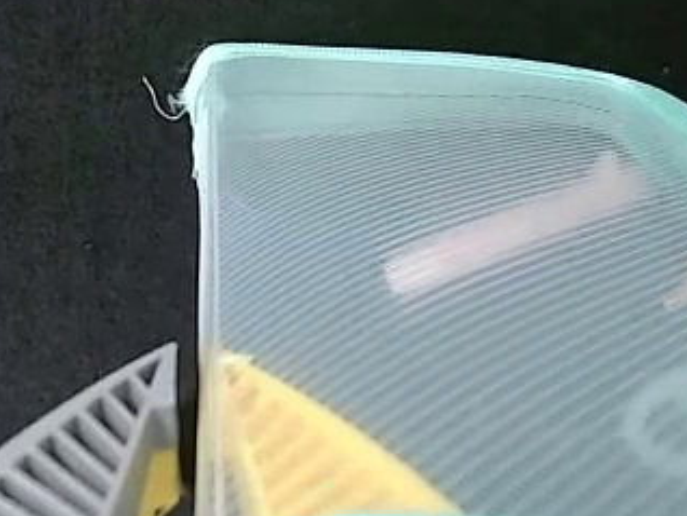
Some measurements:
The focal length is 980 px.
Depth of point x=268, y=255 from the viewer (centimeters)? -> 20.1 centimeters
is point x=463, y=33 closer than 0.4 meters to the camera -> yes
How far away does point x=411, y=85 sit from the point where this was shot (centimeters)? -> 22.7 centimeters
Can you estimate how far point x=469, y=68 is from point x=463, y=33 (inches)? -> 0.7 inches
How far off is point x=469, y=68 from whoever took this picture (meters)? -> 0.229 meters
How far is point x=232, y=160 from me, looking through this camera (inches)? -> 8.5 inches
